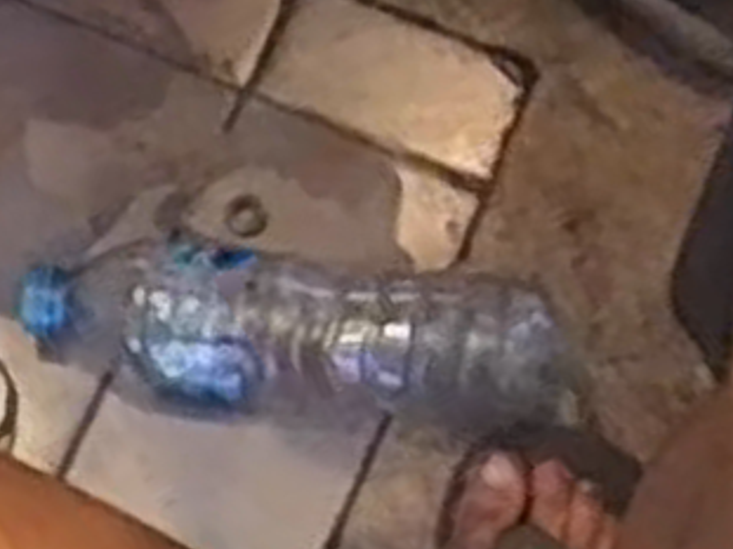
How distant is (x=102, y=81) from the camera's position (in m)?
0.897

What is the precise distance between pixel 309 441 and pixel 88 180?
0.170m

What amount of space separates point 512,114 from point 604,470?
18.7 cm

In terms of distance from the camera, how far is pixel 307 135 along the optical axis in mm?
899

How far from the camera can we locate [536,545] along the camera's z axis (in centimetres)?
78.5

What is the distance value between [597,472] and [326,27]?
26.3cm

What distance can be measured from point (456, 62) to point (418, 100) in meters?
0.028

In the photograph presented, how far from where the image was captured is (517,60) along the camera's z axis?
0.915 metres

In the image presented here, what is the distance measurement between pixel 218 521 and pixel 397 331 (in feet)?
0.395

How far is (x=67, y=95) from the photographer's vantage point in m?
0.892

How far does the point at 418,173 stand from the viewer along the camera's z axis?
89.7cm

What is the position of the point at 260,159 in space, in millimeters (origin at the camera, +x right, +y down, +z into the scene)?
(-52, -56, 894)

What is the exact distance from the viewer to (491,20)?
0.922 meters

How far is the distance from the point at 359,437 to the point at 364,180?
0.427 feet

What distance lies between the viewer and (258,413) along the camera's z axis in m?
0.843

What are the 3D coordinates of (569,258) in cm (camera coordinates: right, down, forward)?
(9.4, -0.7, 86.9)

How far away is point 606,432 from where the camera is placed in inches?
33.29

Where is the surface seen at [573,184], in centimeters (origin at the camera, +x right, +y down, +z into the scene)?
(9.8, -4.2, 89.3)
